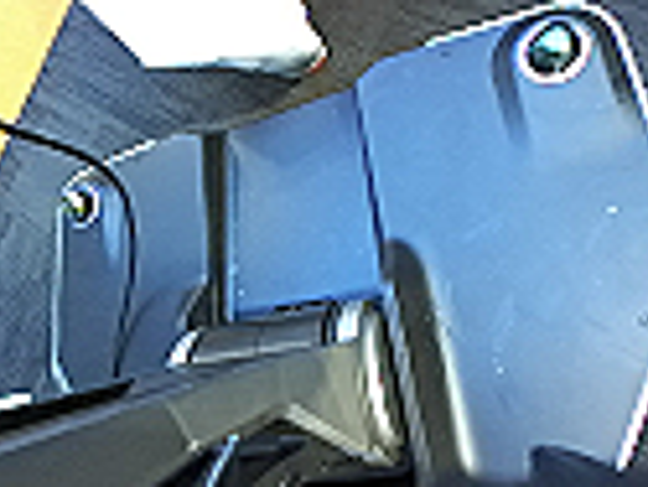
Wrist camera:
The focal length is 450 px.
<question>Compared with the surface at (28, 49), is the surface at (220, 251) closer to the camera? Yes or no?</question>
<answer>yes</answer>
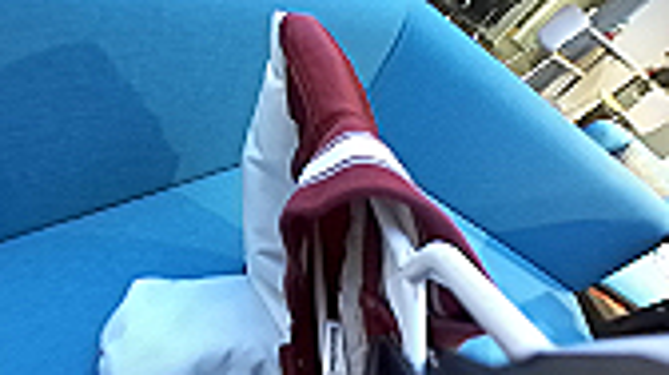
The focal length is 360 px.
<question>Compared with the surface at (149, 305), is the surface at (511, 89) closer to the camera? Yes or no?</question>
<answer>no</answer>
